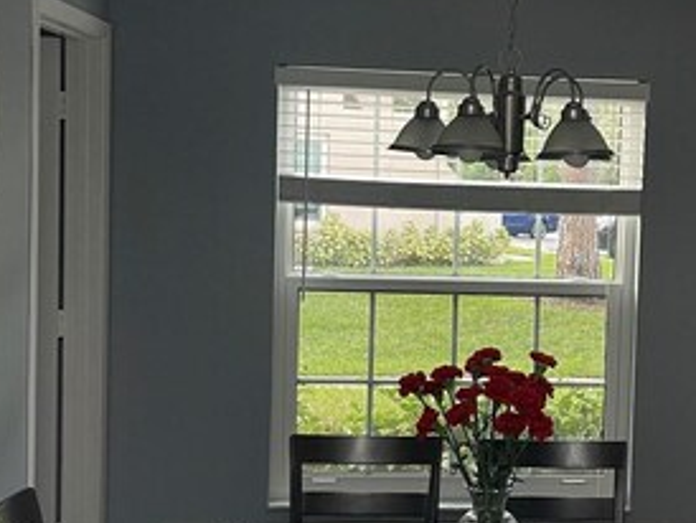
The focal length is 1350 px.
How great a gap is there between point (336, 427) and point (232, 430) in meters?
0.38

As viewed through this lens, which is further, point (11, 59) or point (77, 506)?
point (77, 506)

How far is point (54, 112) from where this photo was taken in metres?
4.74

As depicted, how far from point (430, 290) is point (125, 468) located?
1.26 meters

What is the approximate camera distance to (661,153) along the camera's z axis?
4851 millimetres

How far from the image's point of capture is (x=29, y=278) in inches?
151

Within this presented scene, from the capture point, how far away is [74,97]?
4747 millimetres

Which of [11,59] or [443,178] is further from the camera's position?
[443,178]

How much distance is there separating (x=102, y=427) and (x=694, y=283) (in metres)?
2.19

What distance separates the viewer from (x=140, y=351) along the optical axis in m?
4.96

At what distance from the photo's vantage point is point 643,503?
4.94 meters

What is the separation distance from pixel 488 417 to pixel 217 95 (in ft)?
7.24

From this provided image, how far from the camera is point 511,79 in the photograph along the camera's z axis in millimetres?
3239

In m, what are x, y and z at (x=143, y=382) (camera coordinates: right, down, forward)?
(-0.72, 0.43, 4.96)

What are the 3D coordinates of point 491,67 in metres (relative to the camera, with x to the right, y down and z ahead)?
(0.52, -0.71, 4.87)

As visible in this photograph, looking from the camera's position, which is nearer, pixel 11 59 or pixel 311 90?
pixel 11 59

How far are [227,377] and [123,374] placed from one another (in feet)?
1.20

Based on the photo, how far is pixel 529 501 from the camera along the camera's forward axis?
3.74 metres

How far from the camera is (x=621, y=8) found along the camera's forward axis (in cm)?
481

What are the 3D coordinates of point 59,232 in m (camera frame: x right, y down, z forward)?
(-0.98, -0.10, 4.79)

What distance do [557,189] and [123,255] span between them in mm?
1581
